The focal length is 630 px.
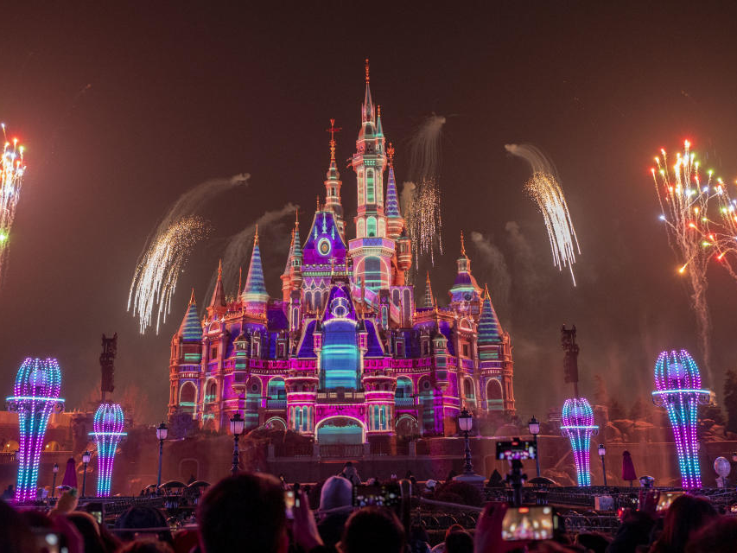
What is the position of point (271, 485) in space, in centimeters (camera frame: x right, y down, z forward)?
(-53, 113, 342)

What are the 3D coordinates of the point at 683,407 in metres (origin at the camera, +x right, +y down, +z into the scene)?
(17.49, 7.29, 35.45)

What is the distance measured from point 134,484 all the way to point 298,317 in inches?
1096

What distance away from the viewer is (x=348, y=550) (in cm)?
409

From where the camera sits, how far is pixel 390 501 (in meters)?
7.09

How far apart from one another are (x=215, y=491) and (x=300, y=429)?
209 feet

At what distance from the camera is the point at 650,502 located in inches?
293

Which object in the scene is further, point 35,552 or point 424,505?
point 424,505

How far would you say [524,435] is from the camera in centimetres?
6372

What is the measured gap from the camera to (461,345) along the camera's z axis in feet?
259

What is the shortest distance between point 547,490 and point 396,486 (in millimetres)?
27482

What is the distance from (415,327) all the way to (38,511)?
7578 centimetres

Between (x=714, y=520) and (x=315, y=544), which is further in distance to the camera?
(x=315, y=544)

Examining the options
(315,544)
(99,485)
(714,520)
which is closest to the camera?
(714,520)

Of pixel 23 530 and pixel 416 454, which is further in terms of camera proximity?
pixel 416 454

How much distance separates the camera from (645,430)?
63.1 meters

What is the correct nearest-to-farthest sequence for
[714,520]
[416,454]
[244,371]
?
[714,520] < [416,454] < [244,371]

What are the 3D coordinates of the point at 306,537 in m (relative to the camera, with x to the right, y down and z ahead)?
(-0.48, 2.02, 4.86)

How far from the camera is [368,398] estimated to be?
66.4m

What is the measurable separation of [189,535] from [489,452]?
57.1 m

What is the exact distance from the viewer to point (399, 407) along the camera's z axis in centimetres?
7339

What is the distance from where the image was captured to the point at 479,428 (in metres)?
68.7

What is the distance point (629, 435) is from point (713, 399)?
12299 millimetres
